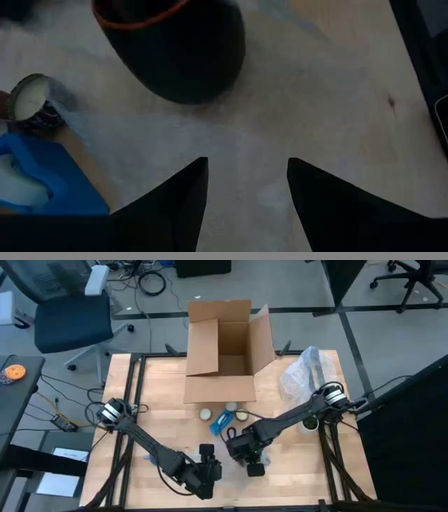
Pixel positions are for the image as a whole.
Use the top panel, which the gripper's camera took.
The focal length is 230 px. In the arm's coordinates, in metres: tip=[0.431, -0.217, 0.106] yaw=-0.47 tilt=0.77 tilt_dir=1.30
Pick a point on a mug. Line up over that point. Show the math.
Mug: pixel (175, 48)
Going straight down, the gripper lands at: (258, 193)
Gap right in the picture ≈ -0.045 m
Gap up in the picture ≈ 0.082 m
Picture right, in the arm's axes = (cos(yaw), sin(yaw)) = (cos(-0.47), sin(-0.47)) = (0.892, -0.453)
Picture up, in the arm's axes = (-sin(yaw), cos(yaw)) = (0.453, 0.892)
Move = gap right × picture right + gap up × picture up = -0.045 × (0.892, -0.453) + 0.082 × (0.453, 0.892) = (-0.003, 0.094) m
New position = tip + move = (0.431, -0.217) + (-0.003, 0.094) = (0.428, -0.123) m
Length of the move = √((-0.003)² + 0.094²) = 0.094 m
Lined up to begin with (within 0.02 m)? 0.094 ≥ 0.02, so no
